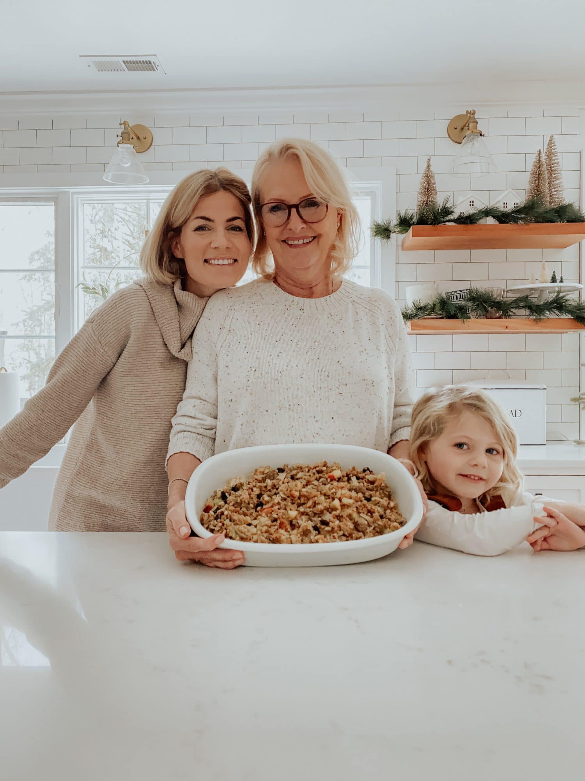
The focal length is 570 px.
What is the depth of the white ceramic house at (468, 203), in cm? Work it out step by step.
Edges: (455, 213), (485, 202)
Physical size ≈ 17.1 cm
Size in pixels = √((485 - 455)² + (213 - 202)²) = 32 px
Distance from the camera = focal length × physical size / size in pixels = 570 × 17.1 / 32 = 304.6 cm
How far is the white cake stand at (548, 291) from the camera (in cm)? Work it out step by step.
Edges: (506, 291), (582, 289)
Physical size ≈ 39.0 cm
Size in pixels = √((582 - 506)² + (291 - 289)²) = 76 px
Distance from the camera = focal length × physical size / size in pixels = 570 × 39.0 / 76 = 292.5 cm
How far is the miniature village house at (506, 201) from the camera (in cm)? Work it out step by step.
Edges: (492, 206), (512, 189)
Physical size ≈ 13.4 cm
Size in pixels = √((512 - 492)² + (206 - 189)²) = 26 px
Distance from the camera = focal length × physical size / size in pixels = 570 × 13.4 / 26 = 293.8 cm
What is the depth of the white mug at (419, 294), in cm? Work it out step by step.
Edges: (405, 297), (438, 290)
Physical size ≈ 17.9 cm
Size in pixels = √((438 - 405)² + (297 - 290)²) = 34 px
Distance from the camera = focal length × physical size / size in pixels = 570 × 17.9 / 34 = 300.1 cm
